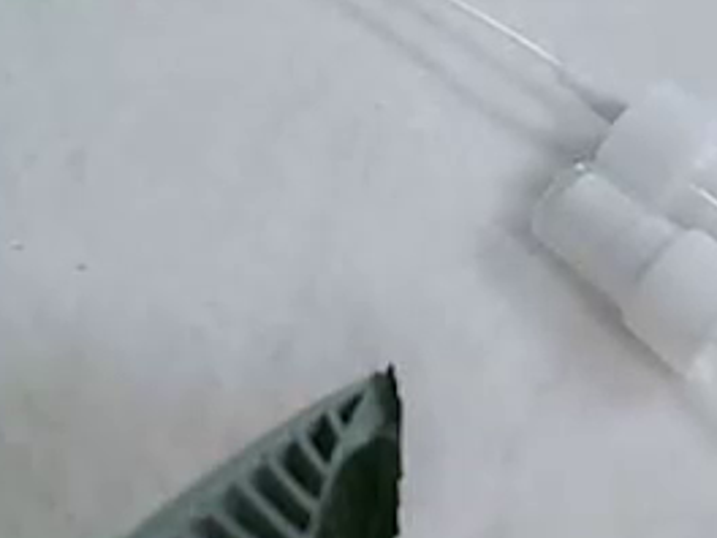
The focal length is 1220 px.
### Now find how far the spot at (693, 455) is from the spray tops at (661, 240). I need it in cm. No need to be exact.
about 4 centimeters

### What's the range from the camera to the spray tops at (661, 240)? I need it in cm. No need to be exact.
about 23 centimeters

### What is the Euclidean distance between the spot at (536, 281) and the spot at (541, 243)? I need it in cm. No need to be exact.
about 1 centimeter

